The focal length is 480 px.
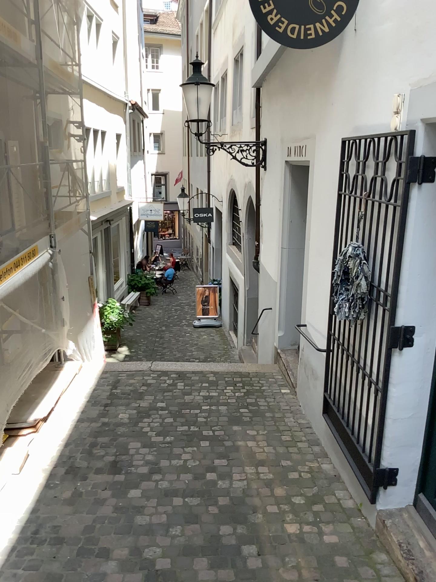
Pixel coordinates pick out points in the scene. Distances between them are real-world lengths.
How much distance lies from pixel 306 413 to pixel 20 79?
3837mm

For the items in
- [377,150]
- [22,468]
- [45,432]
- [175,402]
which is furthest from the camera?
[175,402]

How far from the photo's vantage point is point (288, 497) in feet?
10.5

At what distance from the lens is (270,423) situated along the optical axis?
4.41 meters

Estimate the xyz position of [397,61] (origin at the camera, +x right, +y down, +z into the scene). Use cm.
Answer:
(91, -116, 246)

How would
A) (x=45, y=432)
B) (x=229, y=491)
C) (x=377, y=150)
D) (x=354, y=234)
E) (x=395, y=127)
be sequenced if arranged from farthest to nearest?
(x=45, y=432) > (x=229, y=491) > (x=354, y=234) > (x=377, y=150) > (x=395, y=127)

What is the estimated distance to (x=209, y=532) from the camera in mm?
2826

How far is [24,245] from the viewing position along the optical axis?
453 cm

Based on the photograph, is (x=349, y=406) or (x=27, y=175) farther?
(x=27, y=175)

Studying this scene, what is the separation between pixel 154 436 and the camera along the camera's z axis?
412cm

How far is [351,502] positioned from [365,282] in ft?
4.75

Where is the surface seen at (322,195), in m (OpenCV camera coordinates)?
(0.83, -0.75, 3.88)

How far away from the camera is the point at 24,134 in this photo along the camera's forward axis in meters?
4.36

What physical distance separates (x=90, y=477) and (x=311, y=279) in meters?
2.29

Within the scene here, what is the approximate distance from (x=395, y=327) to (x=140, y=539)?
1849mm

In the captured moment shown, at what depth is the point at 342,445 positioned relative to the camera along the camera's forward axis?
11.5ft

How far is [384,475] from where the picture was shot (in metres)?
2.80

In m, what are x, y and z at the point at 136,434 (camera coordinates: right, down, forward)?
(-0.71, 1.25, 4.18)

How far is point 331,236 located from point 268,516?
79.7 inches

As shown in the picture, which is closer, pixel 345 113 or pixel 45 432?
pixel 345 113

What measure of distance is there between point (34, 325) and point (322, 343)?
267 cm

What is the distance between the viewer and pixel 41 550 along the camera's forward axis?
105 inches

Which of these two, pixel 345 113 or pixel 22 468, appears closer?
pixel 345 113
